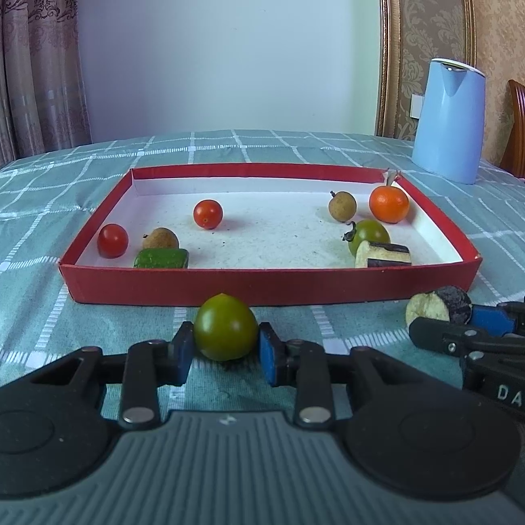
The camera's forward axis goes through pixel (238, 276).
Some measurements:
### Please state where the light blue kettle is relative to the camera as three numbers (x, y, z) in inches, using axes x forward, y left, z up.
(16.4, -16.0, 7.9)

